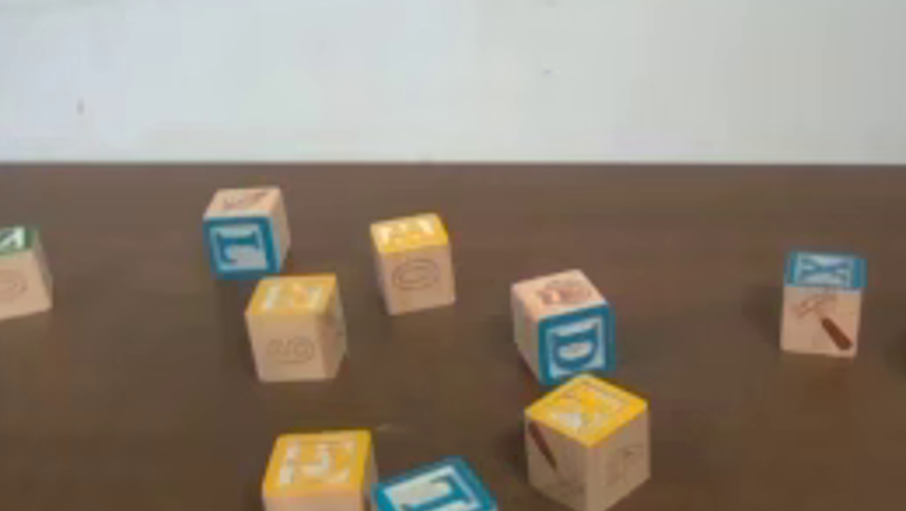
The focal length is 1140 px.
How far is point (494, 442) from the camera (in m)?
0.413
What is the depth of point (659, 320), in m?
0.486
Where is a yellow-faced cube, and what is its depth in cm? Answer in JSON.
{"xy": [585, 425], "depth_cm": 36.8}
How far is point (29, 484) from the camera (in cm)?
39.7
